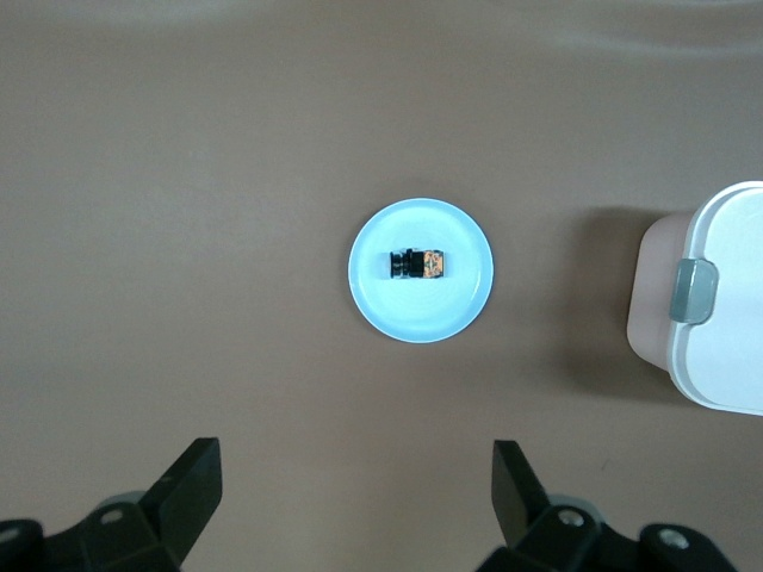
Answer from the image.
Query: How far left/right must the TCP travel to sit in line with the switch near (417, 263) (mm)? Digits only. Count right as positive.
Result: +51
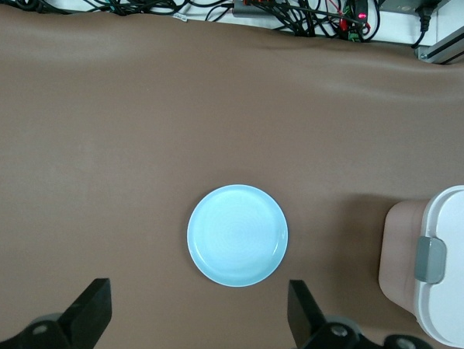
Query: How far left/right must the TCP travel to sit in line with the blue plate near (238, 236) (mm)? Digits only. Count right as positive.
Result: +48
